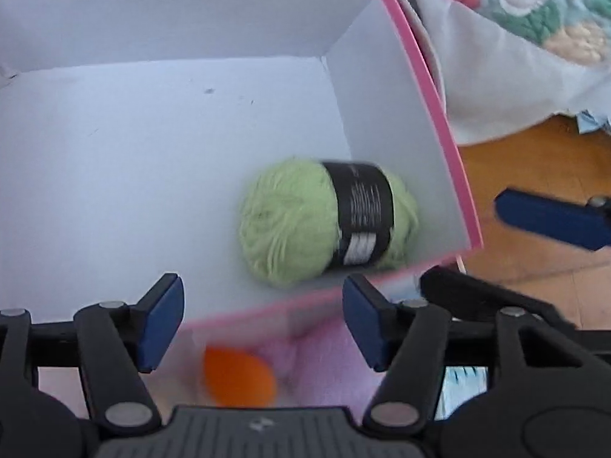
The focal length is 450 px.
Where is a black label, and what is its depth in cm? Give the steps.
Pixel: (363, 194)
Opposite edges: (355, 163), (362, 265)
Size in the image = sqrt((362 - 355)^2 + (265 - 163)^2) = 102 px
True size ≈ 6.7 cm
Depth = focal length * true size / size in the image = 450 * 6.7 / 102 = 29.6 cm
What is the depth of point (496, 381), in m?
0.065
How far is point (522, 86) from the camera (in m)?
0.353
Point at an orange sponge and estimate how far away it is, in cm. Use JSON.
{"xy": [239, 380], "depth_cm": 25.7}
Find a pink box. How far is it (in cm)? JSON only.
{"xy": [121, 100], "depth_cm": 32.8}
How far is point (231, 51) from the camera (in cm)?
36.0
